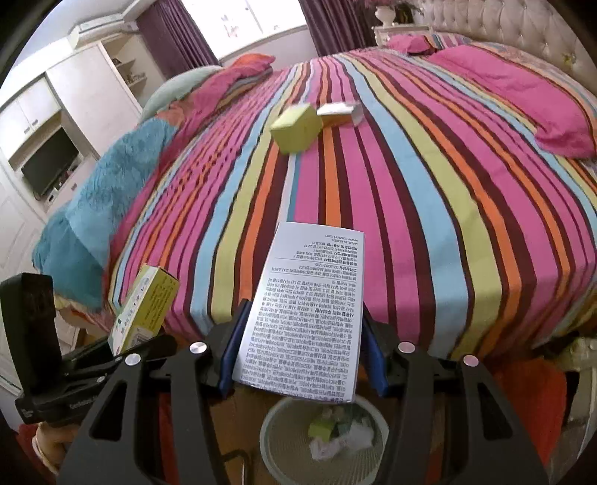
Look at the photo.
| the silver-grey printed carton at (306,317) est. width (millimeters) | 47 |
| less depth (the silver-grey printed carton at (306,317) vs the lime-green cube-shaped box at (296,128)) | silver-grey printed carton |
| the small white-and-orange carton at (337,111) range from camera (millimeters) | 338 |
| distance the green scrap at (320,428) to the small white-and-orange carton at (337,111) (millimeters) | 667 |
